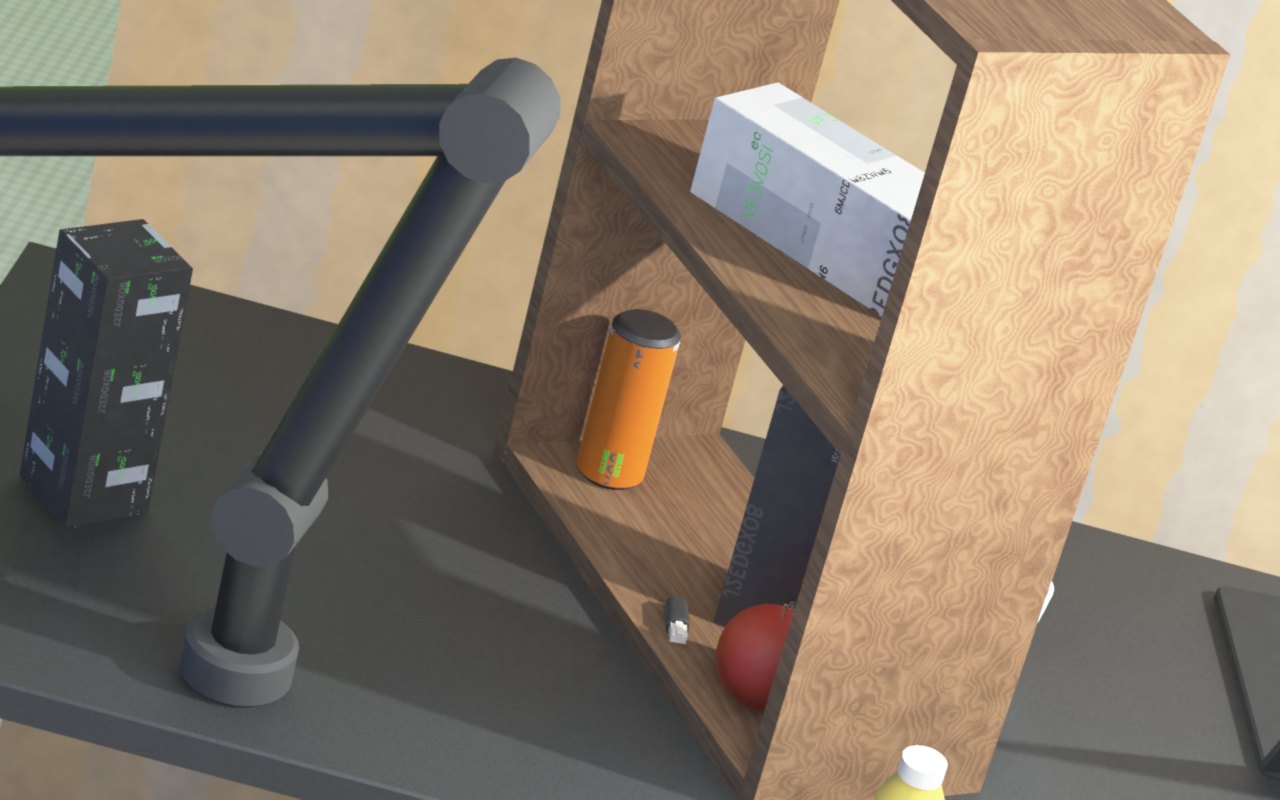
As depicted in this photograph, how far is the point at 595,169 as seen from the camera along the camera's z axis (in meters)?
2.611

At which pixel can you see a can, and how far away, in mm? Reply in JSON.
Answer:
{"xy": [628, 399], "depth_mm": 2653}

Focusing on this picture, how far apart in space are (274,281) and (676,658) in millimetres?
774

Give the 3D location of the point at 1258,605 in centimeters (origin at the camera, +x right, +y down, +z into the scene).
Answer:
(48.5, 16.1, 277.8)

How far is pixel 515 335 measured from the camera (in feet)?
10.299

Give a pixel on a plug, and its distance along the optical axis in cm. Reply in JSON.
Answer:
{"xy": [676, 619], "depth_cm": 253.7}

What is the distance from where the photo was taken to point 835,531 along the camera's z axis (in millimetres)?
2291

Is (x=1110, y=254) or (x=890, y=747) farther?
(x=890, y=747)

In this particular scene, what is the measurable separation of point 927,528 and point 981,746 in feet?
0.712

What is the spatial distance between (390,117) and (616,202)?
0.488m

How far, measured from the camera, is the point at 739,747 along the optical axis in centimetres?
244.3

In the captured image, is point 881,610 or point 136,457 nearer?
point 881,610

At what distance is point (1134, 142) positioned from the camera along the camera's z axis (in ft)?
7.266

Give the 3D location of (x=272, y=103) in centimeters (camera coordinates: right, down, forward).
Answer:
(-22.7, -18.4, 219.2)

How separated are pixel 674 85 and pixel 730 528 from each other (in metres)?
0.343

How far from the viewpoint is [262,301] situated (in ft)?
10.360

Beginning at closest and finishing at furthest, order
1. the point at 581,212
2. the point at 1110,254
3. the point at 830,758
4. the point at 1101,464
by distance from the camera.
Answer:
the point at 1110,254
the point at 830,758
the point at 581,212
the point at 1101,464

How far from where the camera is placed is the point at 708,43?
2591 millimetres

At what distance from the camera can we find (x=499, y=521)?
265.6 cm
